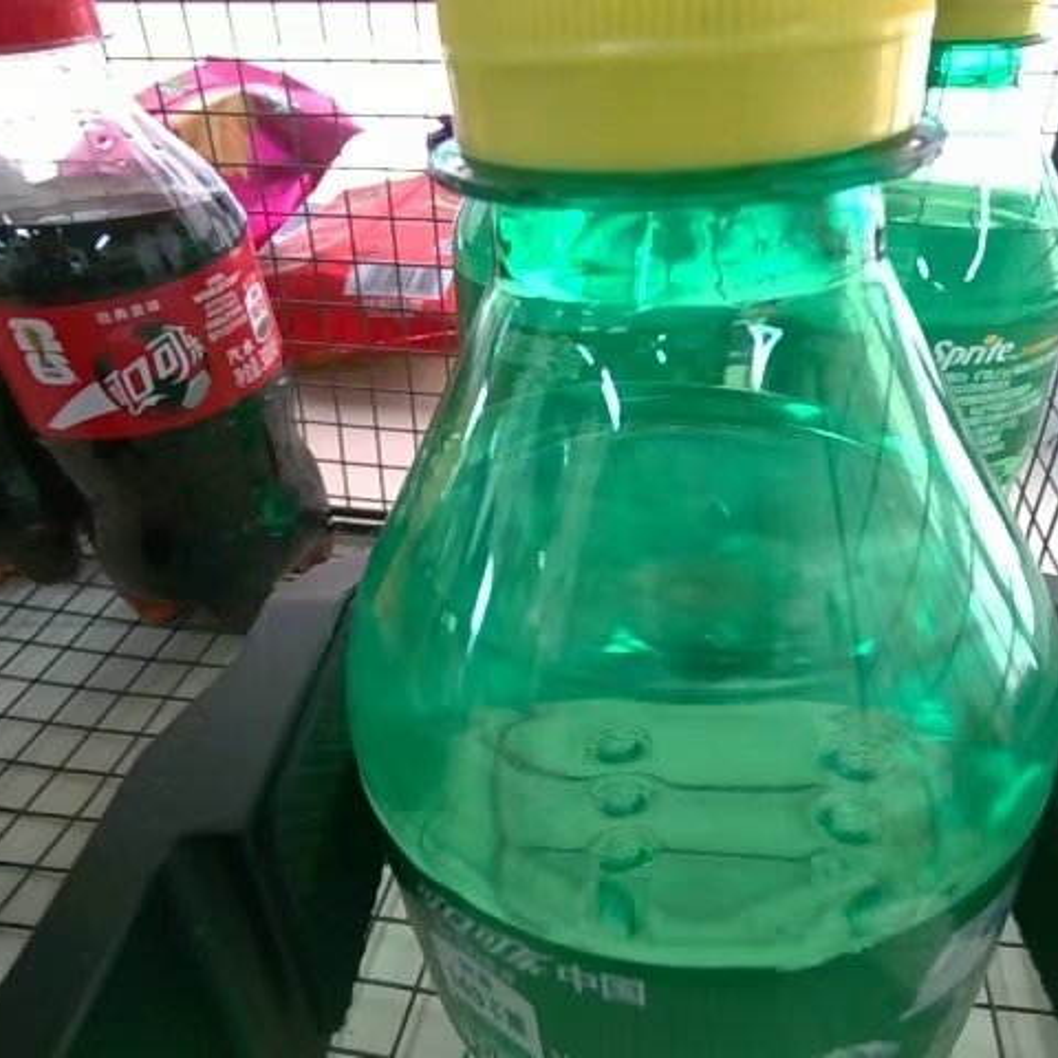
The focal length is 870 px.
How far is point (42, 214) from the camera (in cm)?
18.8
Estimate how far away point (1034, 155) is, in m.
0.170
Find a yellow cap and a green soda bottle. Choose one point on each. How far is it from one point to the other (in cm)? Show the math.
Yellow cap: pixel (666, 67), depth: about 5.1 cm
Green soda bottle: pixel (984, 247), depth: about 16.4 cm
Offset in the image plane: about 7.5 cm
Depth offset = 16.4 - 5.1 = 11.3 cm
Distance = sqrt(offset in the image plane^2 + depth offset^2) = sqrt(7.5^2 + 11.3^2) = 13.6 cm
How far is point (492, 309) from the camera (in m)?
0.067
